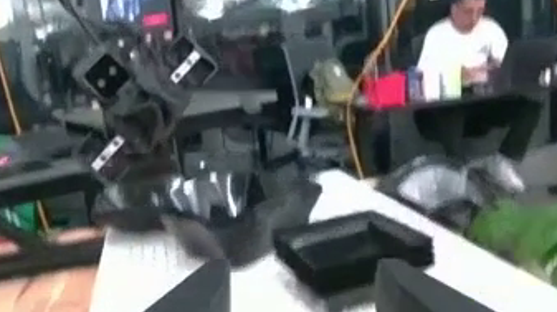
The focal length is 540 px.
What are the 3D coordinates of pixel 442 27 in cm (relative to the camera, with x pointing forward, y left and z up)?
(321.8, -95.5, 75.1)

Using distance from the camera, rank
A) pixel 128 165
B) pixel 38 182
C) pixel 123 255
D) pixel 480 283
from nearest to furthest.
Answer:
pixel 480 283, pixel 123 255, pixel 128 165, pixel 38 182

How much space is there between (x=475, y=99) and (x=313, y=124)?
114.7cm

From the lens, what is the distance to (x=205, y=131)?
1.31 metres

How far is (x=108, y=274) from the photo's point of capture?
324 millimetres

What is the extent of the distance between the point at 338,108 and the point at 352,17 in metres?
1.00

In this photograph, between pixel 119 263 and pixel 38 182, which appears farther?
pixel 38 182

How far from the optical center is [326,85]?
11.124 feet

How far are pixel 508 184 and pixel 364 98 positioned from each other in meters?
1.34

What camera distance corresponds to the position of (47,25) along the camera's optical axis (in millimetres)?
3584

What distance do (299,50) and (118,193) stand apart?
11.330 feet

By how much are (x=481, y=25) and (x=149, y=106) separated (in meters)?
3.06

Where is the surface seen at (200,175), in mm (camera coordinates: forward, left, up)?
(390, 57, -15)

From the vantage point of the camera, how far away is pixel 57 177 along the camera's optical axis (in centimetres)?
110.3

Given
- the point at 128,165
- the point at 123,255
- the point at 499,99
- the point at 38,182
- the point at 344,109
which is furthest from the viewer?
the point at 344,109

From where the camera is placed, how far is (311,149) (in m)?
3.53

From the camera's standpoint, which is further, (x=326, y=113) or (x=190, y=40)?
(x=326, y=113)

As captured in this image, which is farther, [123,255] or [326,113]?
[326,113]

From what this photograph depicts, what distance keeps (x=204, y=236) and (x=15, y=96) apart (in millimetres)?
3780

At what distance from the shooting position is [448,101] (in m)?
2.53

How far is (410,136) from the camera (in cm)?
343.7

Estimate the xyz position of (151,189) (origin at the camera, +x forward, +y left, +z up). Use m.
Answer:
(0.425, 0.102, -0.027)

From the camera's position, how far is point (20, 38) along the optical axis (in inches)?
140.80
